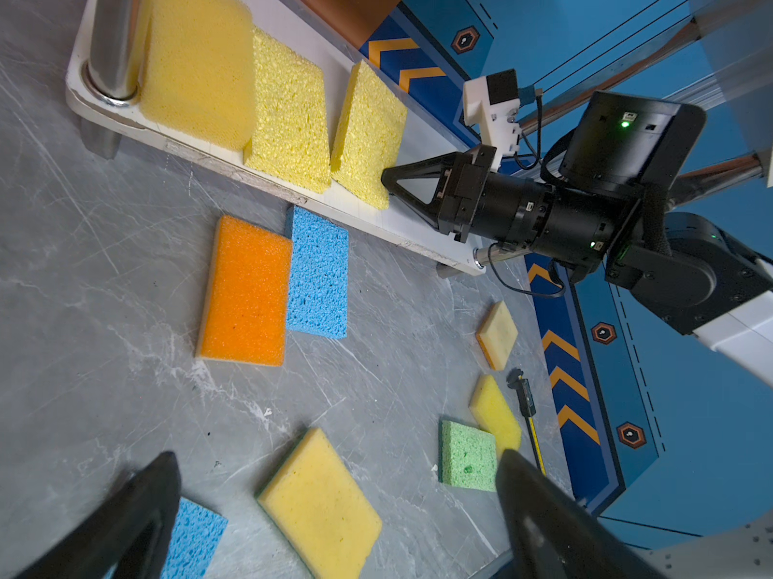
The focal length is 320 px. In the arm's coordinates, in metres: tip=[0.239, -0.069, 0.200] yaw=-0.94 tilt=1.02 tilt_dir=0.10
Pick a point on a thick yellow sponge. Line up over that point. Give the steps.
Thick yellow sponge: pixel (314, 501)
Where the gripper would land: (164, 439)
Offset right in the picture ≈ 0.119 m
Offset up in the picture ≈ -0.050 m
Picture right, in the arm's axes = (cos(yaw), sin(yaw)) = (cos(-0.94), sin(-0.94)) = (0.590, -0.808)
Picture up, in the arm's axes = (-sin(yaw), cos(yaw)) = (0.808, 0.590)
Move = offset right * picture right + offset up * picture up = 0.119 * (0.590, -0.808) + (-0.050) * (0.808, 0.590) = (0.030, -0.126) m
Target = tip + move = (0.239, -0.069) + (0.030, -0.126) = (0.269, -0.195) m
Length of the move = sqrt(0.030^2 + (-0.126)^2) = 0.130 m
Lined up before moving (within 0.02 m)? 0.130 >= 0.02, so no
